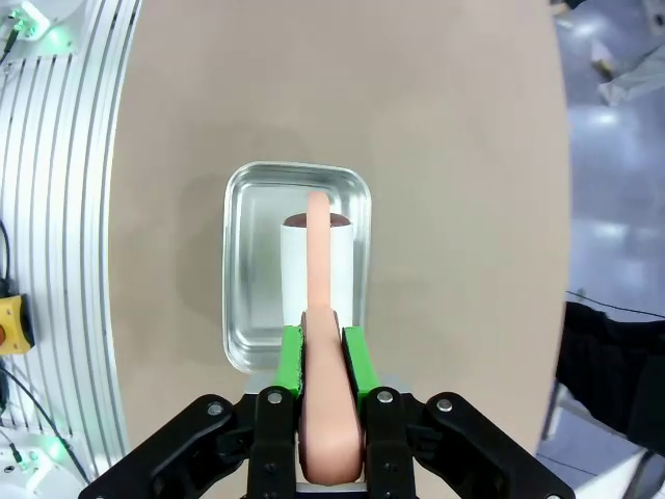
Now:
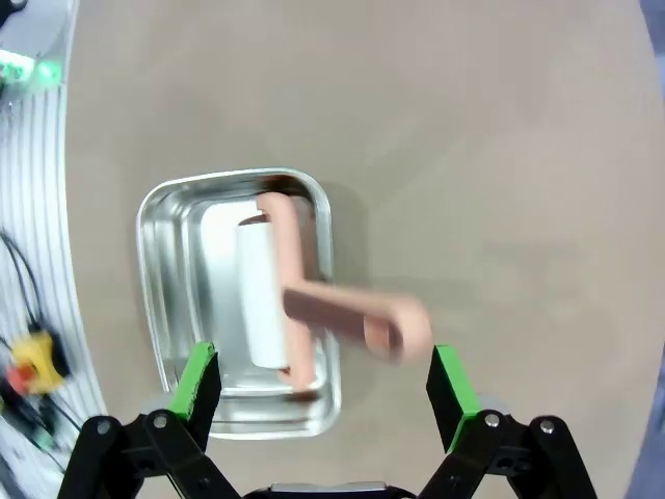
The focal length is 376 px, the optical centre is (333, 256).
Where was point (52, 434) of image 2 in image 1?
[3, 406]
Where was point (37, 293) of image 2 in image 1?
[8, 252]
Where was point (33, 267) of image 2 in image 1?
[9, 226]
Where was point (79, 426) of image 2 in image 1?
[33, 398]
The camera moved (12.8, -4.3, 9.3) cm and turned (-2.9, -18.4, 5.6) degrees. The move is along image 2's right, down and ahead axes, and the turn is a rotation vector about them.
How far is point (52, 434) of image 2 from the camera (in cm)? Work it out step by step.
Match in image 1: (3, 406)
Lens distortion: too large to triangulate
Depth ~ 46.2 cm
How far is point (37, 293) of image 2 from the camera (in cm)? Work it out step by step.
Match in image 1: (8, 252)
Lens distortion: too large to triangulate
Depth ~ 45.4 cm
